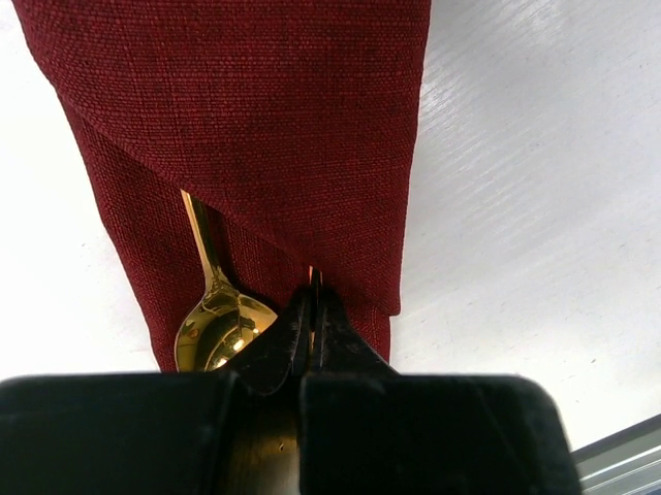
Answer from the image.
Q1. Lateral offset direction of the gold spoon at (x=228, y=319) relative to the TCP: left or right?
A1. left

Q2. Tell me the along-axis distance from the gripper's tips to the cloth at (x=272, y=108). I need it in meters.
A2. 0.011

